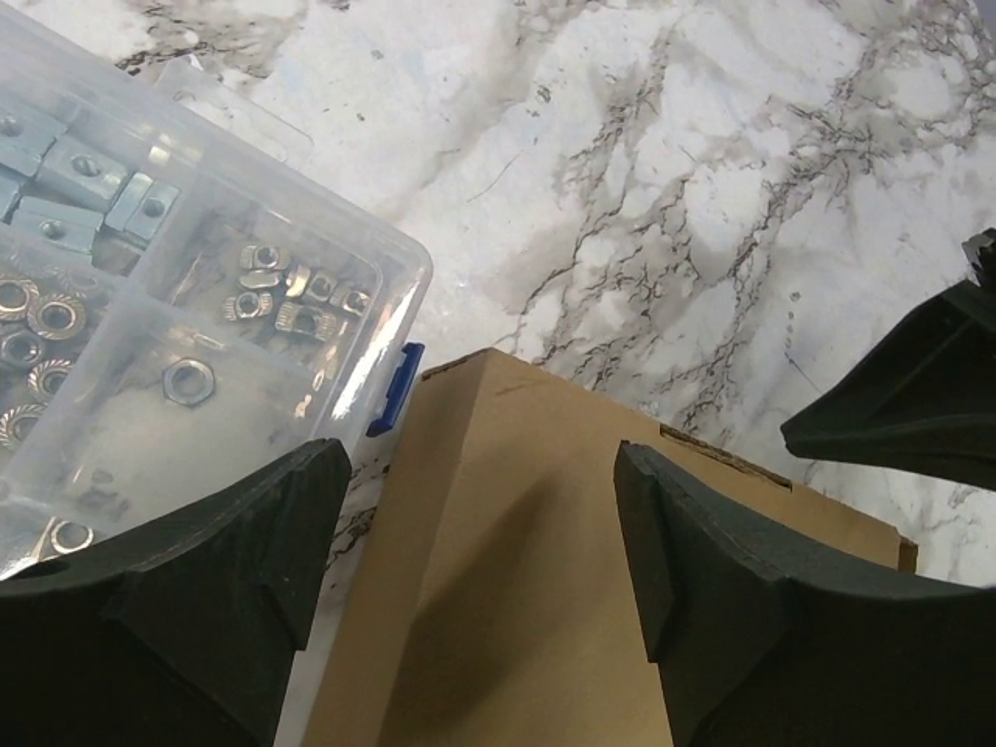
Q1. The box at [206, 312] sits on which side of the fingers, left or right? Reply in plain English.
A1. In the photo, the box at [206, 312] is found to the left of the gripper.

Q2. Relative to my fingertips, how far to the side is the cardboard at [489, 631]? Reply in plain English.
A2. The left-right offset of the cardboard at [489, 631] with respect to the end effector is 0.3 cm right.

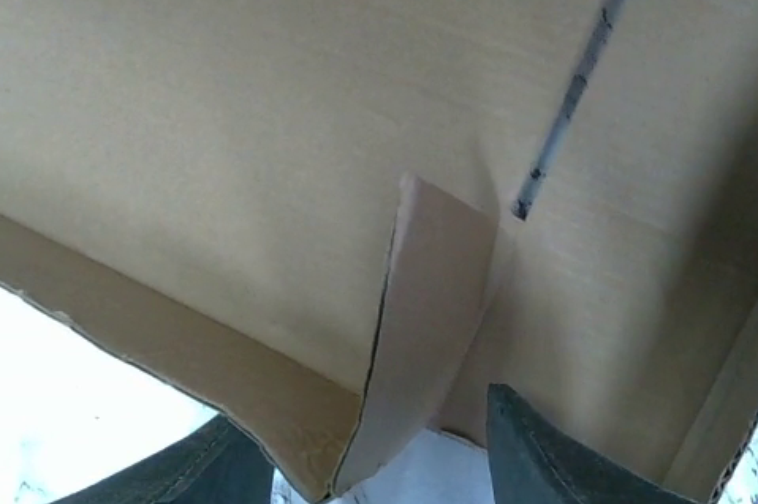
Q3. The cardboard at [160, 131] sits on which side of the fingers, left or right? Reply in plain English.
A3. In the photo, the cardboard at [160, 131] is found to the left of the gripper.

